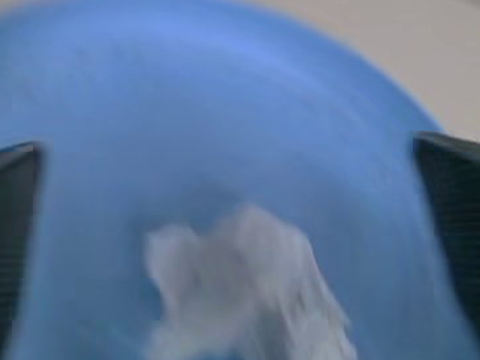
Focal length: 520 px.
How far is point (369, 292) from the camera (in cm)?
16.2
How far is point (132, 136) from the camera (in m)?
0.194
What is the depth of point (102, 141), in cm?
18.9
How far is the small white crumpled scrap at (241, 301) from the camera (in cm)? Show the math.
Actual size ≈ 6.3 cm
Endpoints: (146, 267), (350, 340)
Apparent size = √((350 - 146)² + (340 - 267)²) = 217 px
Distance from the camera = focal length · actual size / apparent size = 520 · 6.3 / 217 = 15.1 cm
